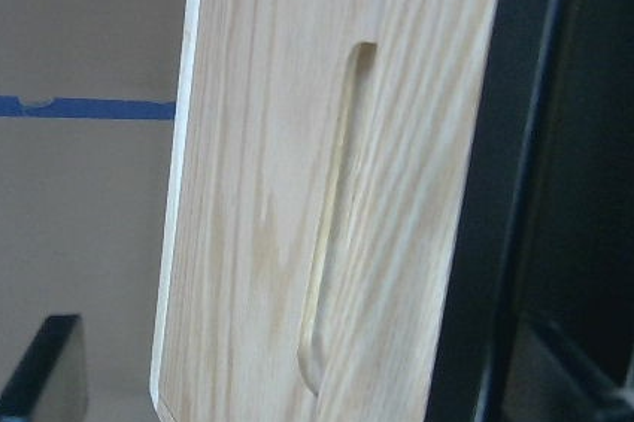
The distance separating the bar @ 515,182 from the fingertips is 0.062 m.
